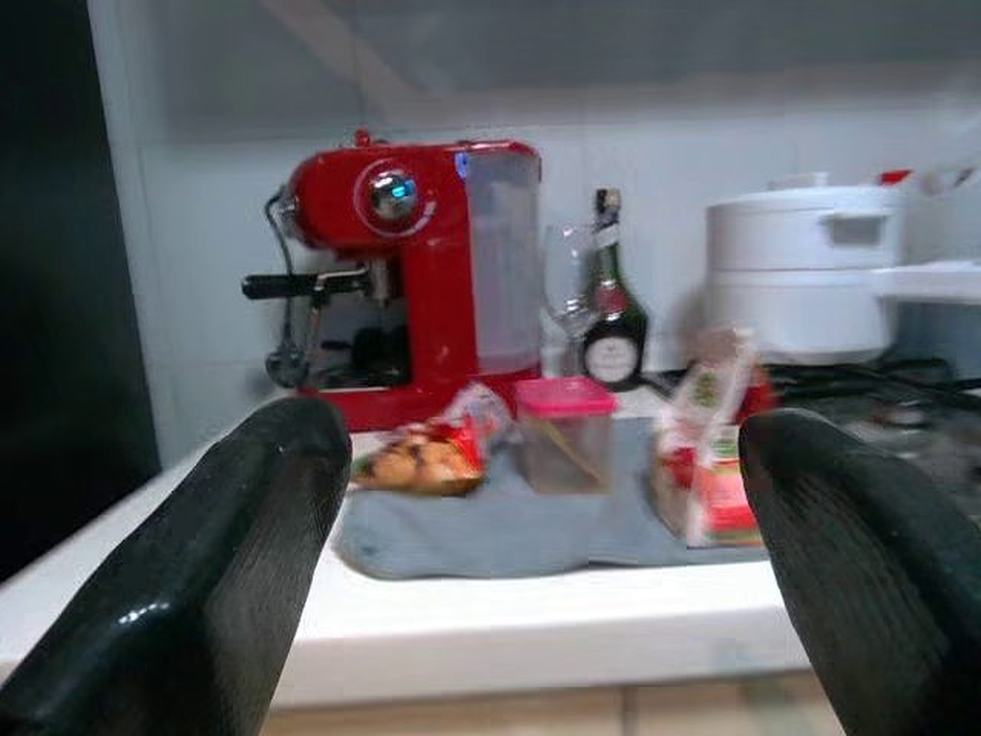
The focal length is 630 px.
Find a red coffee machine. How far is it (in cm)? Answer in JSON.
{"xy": [431, 226], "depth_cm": 59.0}
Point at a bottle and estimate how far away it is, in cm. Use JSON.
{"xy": [615, 341], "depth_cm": 71.9}
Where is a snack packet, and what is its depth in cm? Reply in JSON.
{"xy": [431, 459], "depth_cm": 41.8}
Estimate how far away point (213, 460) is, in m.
0.074
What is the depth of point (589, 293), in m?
0.732
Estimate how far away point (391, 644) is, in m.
0.287
